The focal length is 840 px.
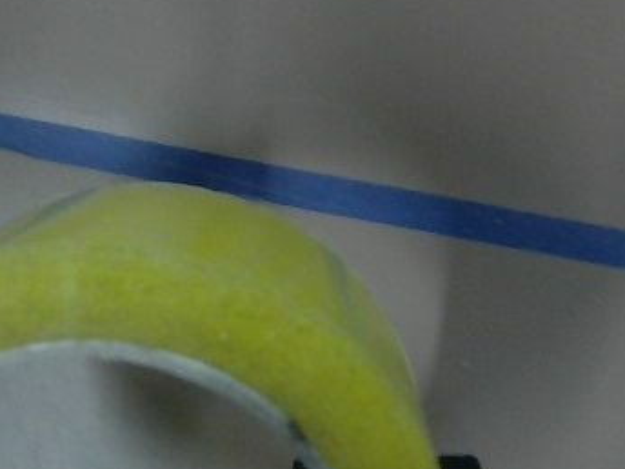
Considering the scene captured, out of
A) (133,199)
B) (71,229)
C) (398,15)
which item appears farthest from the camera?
(398,15)

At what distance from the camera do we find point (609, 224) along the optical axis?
212 millimetres

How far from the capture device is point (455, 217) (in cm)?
21.2

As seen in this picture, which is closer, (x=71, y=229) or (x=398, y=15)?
(x=71, y=229)

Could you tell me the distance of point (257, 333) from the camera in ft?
0.384

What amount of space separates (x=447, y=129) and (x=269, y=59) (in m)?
0.048

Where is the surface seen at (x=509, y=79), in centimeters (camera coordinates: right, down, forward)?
(4.9, -3.8, 20.7)

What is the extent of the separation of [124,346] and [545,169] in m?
0.129

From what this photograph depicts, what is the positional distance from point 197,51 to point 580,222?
105 millimetres

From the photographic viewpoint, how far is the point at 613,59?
8.17 inches

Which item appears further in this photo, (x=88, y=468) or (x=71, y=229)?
(x=88, y=468)

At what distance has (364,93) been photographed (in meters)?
0.209

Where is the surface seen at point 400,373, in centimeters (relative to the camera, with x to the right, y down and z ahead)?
(1.6, 2.5, 15.5)

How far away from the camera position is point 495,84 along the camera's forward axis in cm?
20.7

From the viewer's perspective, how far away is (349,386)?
11.9 cm

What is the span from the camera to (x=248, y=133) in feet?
0.695

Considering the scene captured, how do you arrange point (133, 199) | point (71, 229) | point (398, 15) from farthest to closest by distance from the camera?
1. point (398, 15)
2. point (133, 199)
3. point (71, 229)

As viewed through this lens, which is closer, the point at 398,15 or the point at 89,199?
the point at 89,199

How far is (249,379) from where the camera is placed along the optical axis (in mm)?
118

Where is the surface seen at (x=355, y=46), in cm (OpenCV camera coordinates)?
(1.1, -4.6, 20.7)

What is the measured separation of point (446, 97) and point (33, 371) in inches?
5.03

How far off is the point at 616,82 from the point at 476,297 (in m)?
0.064

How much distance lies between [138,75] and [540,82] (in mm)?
100
